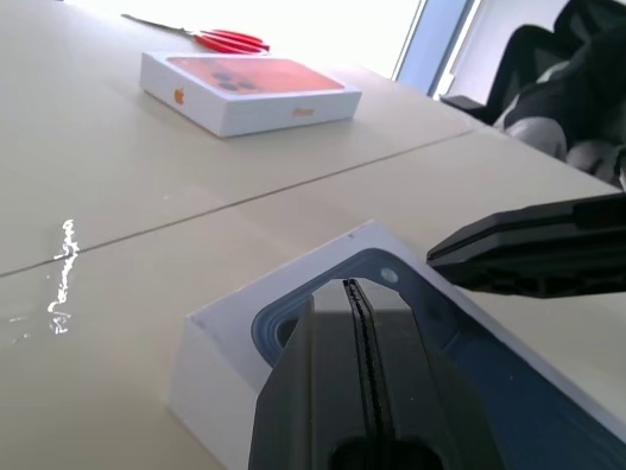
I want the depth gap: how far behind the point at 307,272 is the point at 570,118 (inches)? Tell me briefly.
26.7 inches behind.

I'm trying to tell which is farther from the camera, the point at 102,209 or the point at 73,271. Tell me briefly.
Probably the point at 102,209.

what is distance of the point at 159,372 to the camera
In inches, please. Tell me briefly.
Depth: 6.0 inches.

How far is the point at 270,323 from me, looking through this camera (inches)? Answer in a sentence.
I'd estimate 5.0 inches.

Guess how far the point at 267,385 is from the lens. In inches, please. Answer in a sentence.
It's 2.8 inches away.

